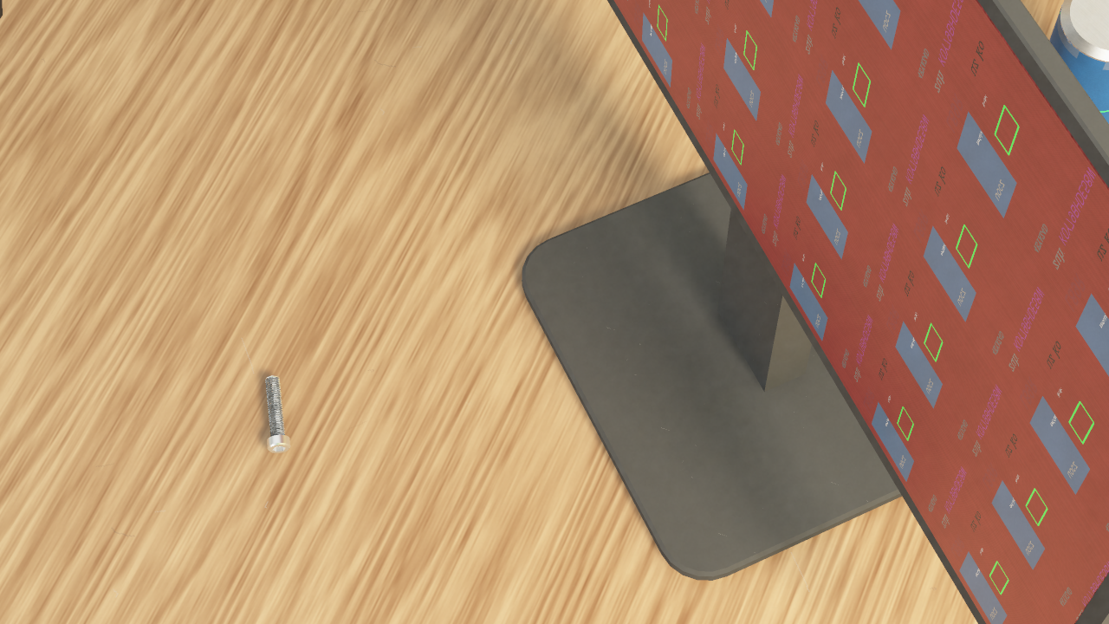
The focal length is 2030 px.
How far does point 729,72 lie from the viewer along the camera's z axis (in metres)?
0.91

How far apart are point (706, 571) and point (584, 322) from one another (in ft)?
0.52

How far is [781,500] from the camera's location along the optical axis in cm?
107.0

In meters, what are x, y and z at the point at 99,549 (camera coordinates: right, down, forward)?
(-0.240, 0.125, 1.072)

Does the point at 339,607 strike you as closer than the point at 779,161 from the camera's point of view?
No

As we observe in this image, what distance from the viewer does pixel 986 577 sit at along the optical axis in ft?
2.81

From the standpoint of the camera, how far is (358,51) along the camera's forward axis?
3.993ft

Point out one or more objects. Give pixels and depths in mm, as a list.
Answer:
- bolt (275, 417): 1096 mm

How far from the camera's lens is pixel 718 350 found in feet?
3.65

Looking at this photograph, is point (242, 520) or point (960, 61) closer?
point (960, 61)

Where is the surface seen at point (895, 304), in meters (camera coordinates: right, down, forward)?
(0.139, -0.003, 0.830)

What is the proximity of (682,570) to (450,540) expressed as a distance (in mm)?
123

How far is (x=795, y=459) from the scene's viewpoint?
1081mm

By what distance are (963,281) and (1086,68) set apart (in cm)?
35.4

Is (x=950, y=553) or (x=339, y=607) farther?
(x=339, y=607)

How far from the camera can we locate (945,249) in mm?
757

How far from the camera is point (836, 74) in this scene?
0.79m

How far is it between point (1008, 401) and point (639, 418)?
357mm
